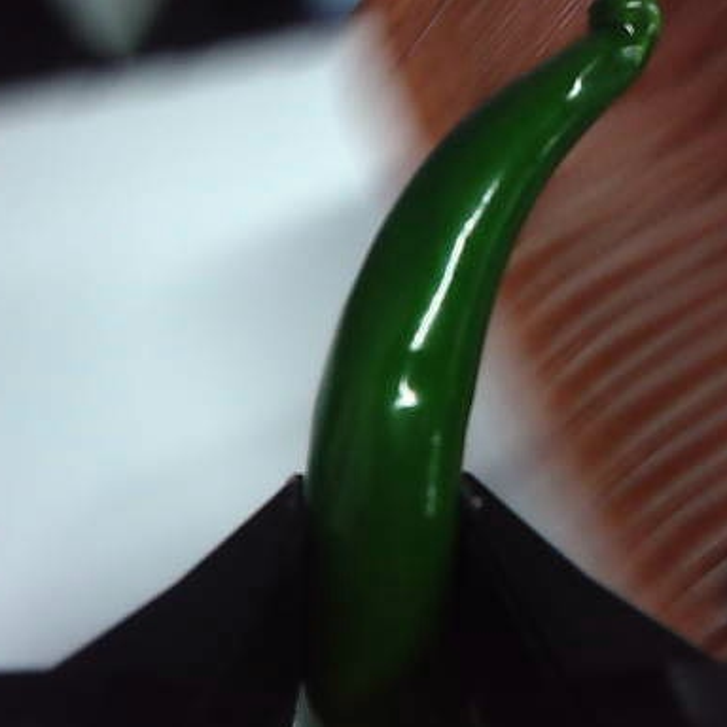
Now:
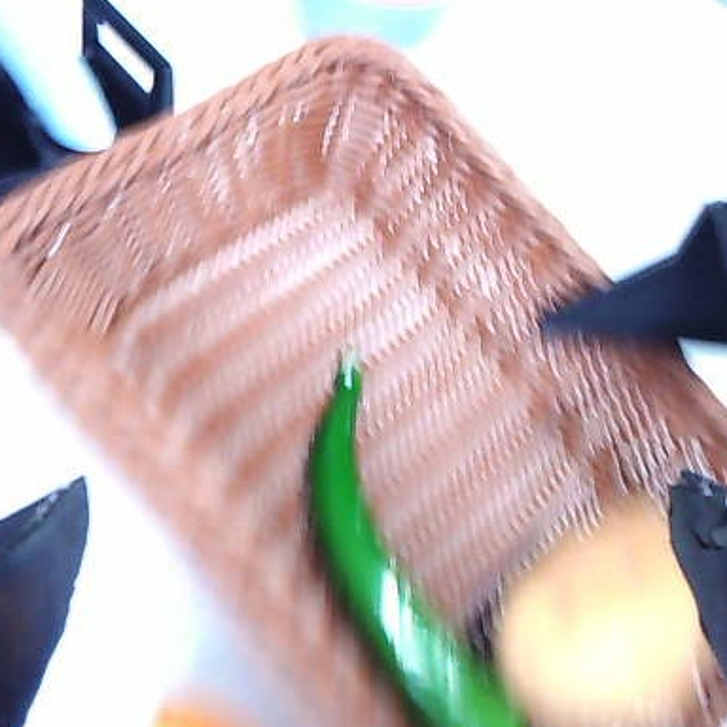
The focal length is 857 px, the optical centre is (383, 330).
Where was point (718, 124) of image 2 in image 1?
out of view
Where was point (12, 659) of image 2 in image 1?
on the gripper
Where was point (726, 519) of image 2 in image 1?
on the gripper
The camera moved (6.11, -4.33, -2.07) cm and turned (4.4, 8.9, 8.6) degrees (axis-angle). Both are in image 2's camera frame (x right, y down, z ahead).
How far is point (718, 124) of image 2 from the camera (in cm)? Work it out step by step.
In image 1: out of view, so can't triangulate
Depth by eye ≈ 76.4 cm
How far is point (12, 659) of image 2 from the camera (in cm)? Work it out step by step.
In image 1: it moves with the camera, so can't triangulate
Depth by eye ≈ 10.3 cm
